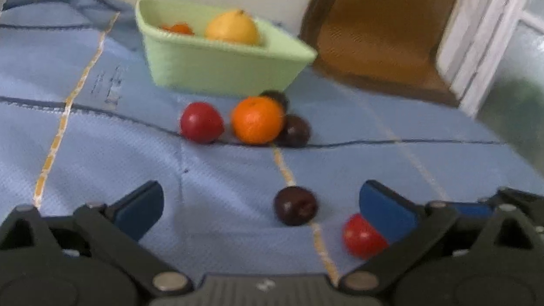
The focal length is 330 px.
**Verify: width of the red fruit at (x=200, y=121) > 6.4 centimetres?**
no

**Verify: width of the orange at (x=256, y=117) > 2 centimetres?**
yes

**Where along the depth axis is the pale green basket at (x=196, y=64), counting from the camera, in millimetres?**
258 millimetres

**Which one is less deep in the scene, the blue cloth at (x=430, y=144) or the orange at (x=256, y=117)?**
the orange

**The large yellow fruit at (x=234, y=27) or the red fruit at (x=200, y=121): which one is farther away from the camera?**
the large yellow fruit

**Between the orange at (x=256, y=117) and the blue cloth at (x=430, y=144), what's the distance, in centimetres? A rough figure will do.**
24 centimetres

